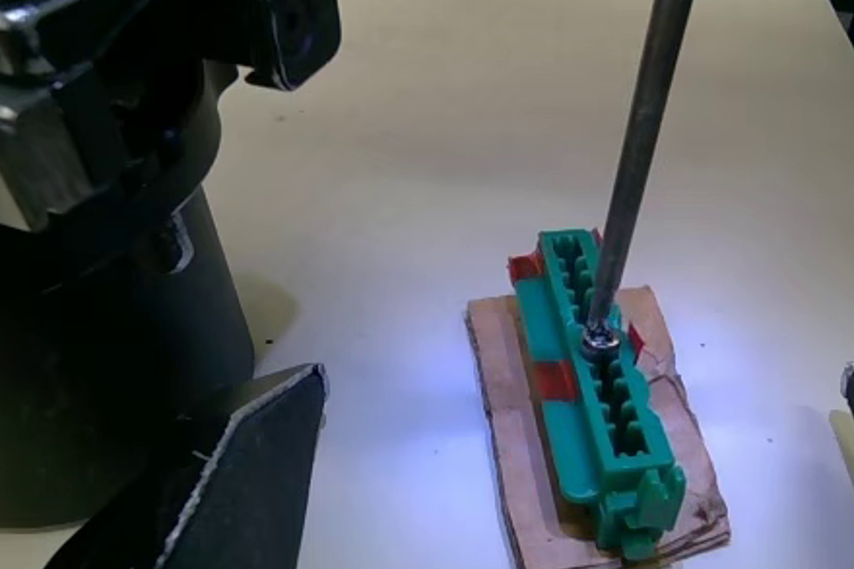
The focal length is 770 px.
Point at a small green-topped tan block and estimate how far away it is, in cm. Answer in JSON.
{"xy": [616, 468], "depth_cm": 8.1}
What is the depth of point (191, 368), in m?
0.093
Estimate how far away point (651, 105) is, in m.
0.073
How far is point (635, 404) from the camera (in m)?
0.087
